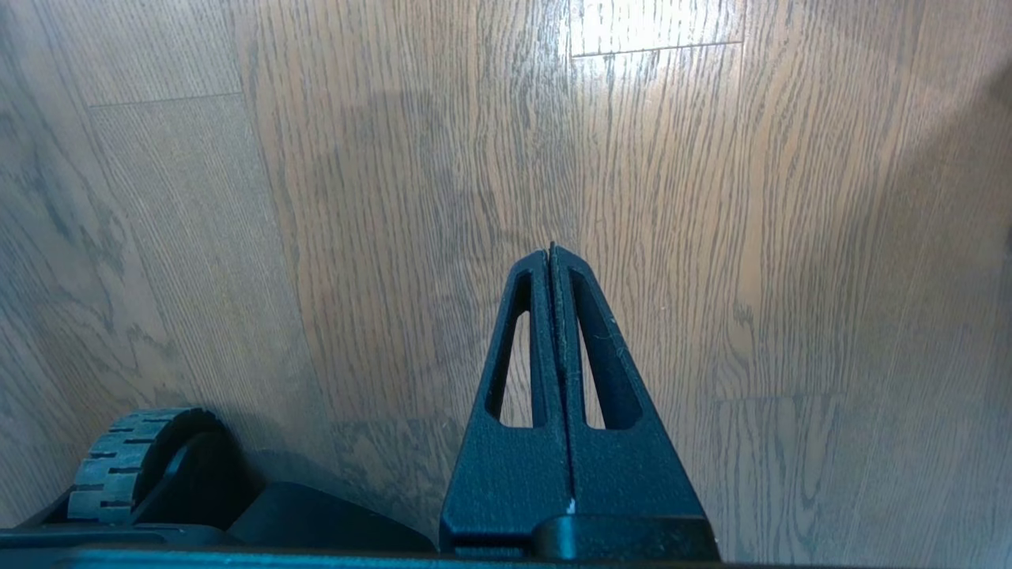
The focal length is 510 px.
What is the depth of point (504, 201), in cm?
41.4
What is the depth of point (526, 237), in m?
0.425
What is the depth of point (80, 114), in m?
0.396
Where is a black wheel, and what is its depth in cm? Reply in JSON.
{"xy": [121, 471], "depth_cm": 38.5}
